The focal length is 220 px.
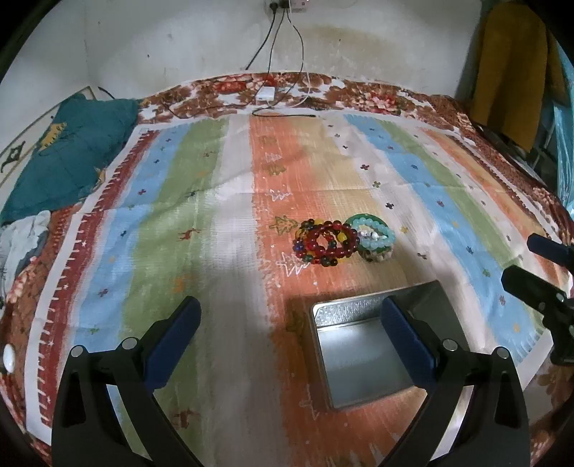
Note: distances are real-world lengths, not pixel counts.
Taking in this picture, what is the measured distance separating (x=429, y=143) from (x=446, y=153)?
7.1 centimetres

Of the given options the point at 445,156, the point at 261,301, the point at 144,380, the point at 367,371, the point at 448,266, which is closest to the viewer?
the point at 144,380

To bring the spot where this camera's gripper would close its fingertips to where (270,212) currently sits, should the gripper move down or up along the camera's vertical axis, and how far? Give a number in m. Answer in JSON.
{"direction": "up", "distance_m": 0.072}

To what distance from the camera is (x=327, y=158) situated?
452mm

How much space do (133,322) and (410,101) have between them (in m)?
1.239

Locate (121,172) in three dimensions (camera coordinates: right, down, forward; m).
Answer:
(-0.422, -0.161, 0.412)

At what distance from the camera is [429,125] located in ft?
2.470

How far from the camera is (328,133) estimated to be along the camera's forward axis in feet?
1.801

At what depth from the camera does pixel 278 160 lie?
0.439 metres

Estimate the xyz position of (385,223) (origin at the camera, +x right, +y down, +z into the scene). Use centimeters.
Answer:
(15.1, -2.2, 32.8)

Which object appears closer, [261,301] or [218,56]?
[261,301]

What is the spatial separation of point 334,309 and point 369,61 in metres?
1.160

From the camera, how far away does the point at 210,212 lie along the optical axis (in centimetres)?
32.6

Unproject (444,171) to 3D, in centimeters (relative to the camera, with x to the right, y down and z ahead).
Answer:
(41.7, -17.9, 47.5)

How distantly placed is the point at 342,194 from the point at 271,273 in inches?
7.86

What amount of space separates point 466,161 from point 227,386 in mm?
902

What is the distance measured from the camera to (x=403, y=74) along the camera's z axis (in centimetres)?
82.5

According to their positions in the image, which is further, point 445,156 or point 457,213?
point 445,156

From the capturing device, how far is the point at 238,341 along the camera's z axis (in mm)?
204

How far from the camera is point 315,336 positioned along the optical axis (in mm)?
155

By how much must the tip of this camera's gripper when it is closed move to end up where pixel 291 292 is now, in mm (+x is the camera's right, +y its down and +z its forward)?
(1, 29, 118)

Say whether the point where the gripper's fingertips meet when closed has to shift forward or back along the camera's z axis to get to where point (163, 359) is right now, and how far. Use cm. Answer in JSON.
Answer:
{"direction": "back", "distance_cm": 6.5}

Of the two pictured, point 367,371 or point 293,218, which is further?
point 293,218

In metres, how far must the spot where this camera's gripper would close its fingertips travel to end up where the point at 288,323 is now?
0.111

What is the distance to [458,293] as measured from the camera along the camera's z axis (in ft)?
0.806

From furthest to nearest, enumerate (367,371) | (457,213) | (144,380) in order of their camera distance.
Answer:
(457,213), (367,371), (144,380)

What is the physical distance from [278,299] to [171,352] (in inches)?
6.85
